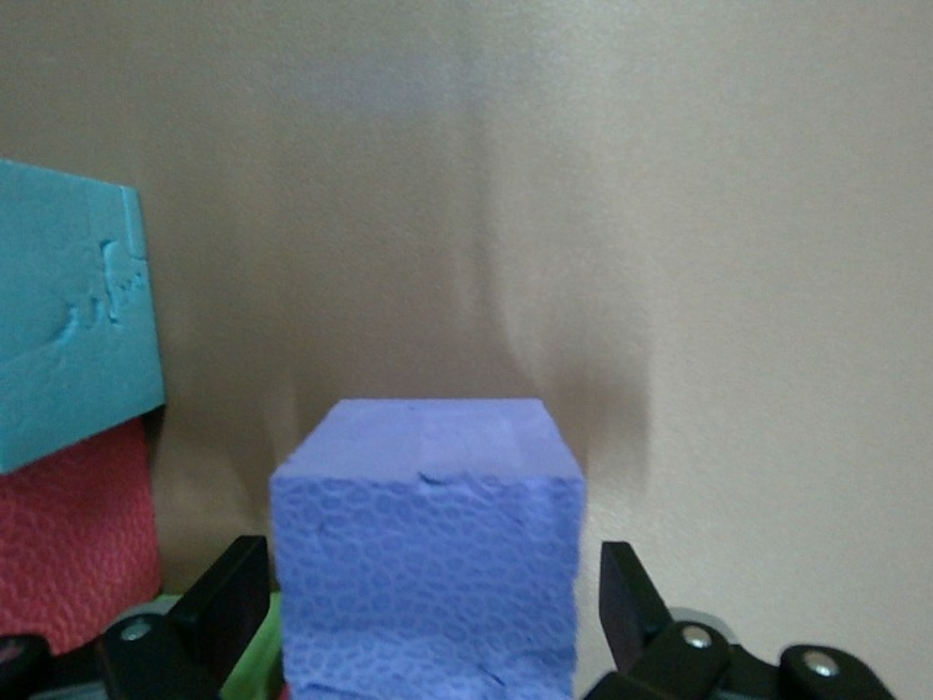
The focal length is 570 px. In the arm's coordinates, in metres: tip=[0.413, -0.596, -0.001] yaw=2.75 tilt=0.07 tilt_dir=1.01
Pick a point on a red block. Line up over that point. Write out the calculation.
Red block: pixel (79, 553)
Spot straight below the gripper: (437, 559)
Error right in the image ~ -0.087 m
Error up in the image ~ 0.018 m
Image right, in the arm's axes = (cos(yaw), sin(yaw)) = (cos(2.75), sin(2.75)) = (-0.924, 0.382)
Image up, in the arm's axes = (-sin(yaw), cos(yaw)) = (-0.382, -0.924)
Move = error right * image right + error up * image up = -0.087 * (-0.924, 0.382) + 0.018 * (-0.382, -0.924) = (0.074, -0.050) m
New position = tip + move = (0.413, -0.596) + (0.074, -0.050) = (0.487, -0.646) m
Distance to move = sqrt(0.074**2 + (-0.050)**2) = 0.089 m
Already lined up (within 0.02 m)? 0.089 >= 0.02, so no
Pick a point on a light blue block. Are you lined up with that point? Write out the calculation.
Light blue block: pixel (79, 350)
Spot straight below the gripper: (437, 559)
Error right in the image ~ -0.078 m
Error up in the image ~ 0.069 m
Image right, in the arm's axes = (cos(yaw), sin(yaw)) = (cos(2.75), sin(2.75)) = (-0.924, 0.382)
Image up, in the arm's axes = (-sin(yaw), cos(yaw)) = (-0.382, -0.924)
Move = error right * image right + error up * image up = -0.078 * (-0.924, 0.382) + 0.069 * (-0.382, -0.924) = (0.046, -0.094) m
New position = tip + move = (0.413, -0.596) + (0.046, -0.094) = (0.459, -0.690) m
Distance to move = sqrt(0.046**2 + (-0.094)**2) = 0.105 m
Lined up (within 0.02 m)? 0.105 >= 0.02, so no
